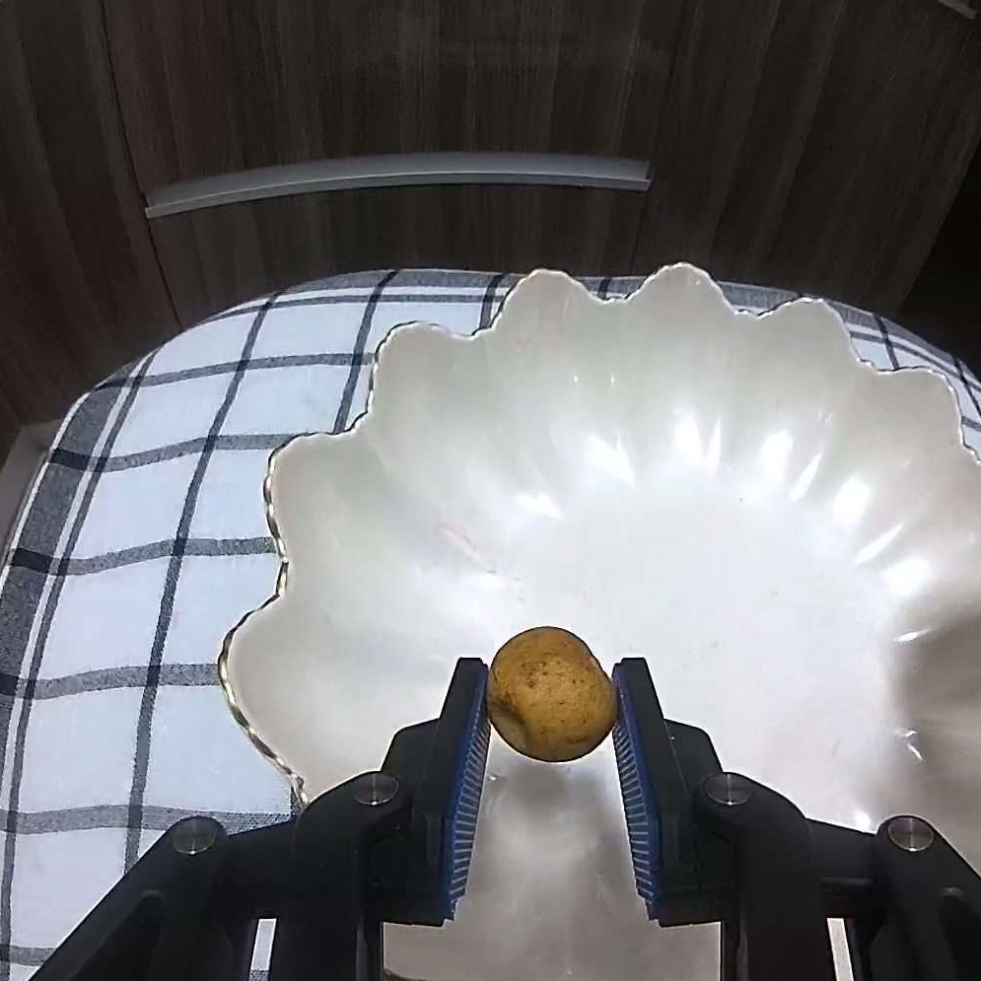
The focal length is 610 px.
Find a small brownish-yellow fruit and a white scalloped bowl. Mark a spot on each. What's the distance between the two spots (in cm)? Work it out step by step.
Small brownish-yellow fruit: pixel (548, 694), depth ≈ 10.3 cm
White scalloped bowl: pixel (685, 480), depth ≈ 24.9 cm
Offset in the image plane ≈ 7.5 cm
Depth offset = 24.9 − 10.3 = 14.6 cm
Straight-line distance = √(offset in the image plane² + depth offset²) = √(7.5² + 14.6²) = 16.4 cm
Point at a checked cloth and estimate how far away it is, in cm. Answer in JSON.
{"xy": [100, 735], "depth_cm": 16.3}
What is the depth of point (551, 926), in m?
0.141
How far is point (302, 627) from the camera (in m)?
0.151
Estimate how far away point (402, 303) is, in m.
0.307
